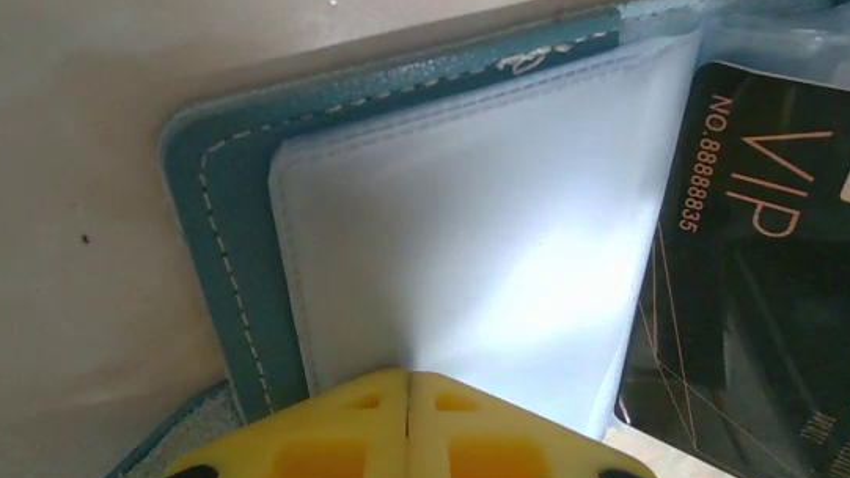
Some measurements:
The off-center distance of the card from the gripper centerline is 2.3 in right.
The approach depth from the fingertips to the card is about 0.4 in.
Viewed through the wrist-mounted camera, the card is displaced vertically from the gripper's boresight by 0.6 in up.
